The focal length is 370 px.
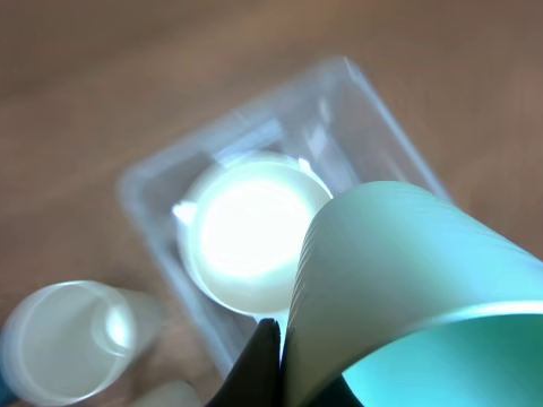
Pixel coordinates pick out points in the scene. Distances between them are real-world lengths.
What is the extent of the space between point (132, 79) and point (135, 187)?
0.239 metres

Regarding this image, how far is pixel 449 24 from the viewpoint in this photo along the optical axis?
563 millimetres

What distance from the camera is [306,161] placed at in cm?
50.3

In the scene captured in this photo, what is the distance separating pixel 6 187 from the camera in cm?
48.6

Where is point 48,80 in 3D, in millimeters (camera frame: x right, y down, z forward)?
(-308, -169, 519)

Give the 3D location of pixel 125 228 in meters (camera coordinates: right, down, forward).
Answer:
(-0.187, 0.033, 0.479)

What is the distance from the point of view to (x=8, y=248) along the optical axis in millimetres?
469

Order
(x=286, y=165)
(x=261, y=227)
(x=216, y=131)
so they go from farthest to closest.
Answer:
(x=261, y=227), (x=286, y=165), (x=216, y=131)

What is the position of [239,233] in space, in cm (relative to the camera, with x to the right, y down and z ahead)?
(-3.9, 3.6, 45.0)

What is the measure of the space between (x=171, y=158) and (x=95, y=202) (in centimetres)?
18.0

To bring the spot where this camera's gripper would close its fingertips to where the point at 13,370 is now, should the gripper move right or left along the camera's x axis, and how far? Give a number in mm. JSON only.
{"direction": "left", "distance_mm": 203}

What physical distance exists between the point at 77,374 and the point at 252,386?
341 millimetres

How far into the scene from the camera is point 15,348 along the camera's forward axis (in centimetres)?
29.7

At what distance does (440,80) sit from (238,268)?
1.335 feet

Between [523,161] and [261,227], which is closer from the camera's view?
[261,227]

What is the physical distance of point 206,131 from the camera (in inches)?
14.37

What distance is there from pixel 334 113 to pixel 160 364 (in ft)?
1.311

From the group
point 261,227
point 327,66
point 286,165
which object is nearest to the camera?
point 286,165

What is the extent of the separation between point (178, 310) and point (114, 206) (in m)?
0.158

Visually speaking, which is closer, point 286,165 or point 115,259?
point 286,165

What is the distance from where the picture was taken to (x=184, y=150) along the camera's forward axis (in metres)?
0.369

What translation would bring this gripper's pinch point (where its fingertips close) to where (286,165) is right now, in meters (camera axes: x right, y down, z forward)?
(0.013, -0.075, 0.307)

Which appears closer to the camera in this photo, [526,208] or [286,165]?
[286,165]

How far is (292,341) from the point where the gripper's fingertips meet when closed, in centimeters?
1.7

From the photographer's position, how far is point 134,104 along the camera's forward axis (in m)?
0.516

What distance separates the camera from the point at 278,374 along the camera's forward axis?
74 mm

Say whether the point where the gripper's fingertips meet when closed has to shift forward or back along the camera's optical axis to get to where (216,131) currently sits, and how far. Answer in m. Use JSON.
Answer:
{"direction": "forward", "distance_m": 0.277}
